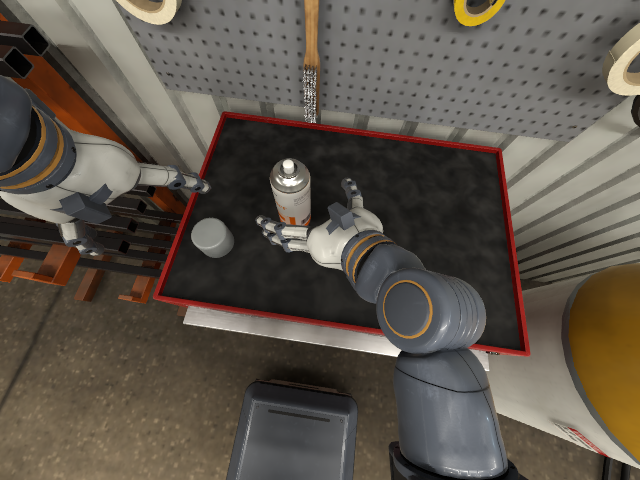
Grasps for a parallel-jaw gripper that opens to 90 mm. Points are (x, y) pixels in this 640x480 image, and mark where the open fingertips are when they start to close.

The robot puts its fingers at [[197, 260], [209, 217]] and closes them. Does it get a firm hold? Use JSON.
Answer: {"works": true}

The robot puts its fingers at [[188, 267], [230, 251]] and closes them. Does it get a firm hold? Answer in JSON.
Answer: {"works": false, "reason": "slips"}

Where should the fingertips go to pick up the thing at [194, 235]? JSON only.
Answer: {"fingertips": [[197, 254], [232, 225]]}

